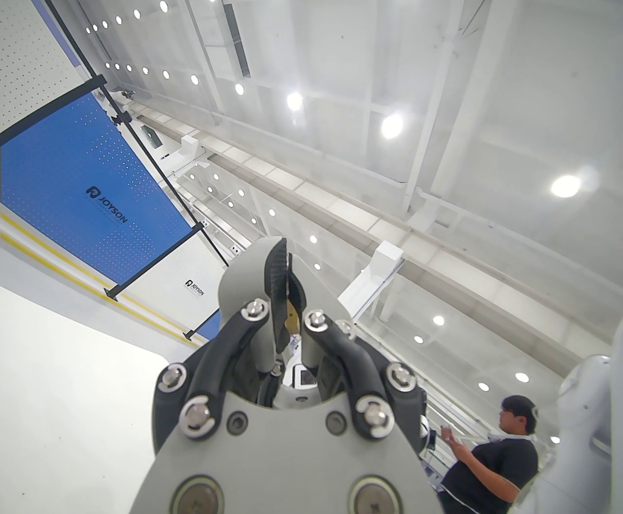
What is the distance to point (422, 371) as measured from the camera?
5.92 metres

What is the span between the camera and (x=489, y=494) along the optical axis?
86.6 cm

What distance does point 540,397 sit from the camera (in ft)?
12.48

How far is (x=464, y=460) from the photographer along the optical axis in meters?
1.05

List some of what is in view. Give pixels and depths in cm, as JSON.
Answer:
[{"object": "key", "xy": [292, 321], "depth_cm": 13.7}]

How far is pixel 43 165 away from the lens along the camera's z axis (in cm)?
124.0

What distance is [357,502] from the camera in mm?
53

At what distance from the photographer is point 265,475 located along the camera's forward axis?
0.191 ft
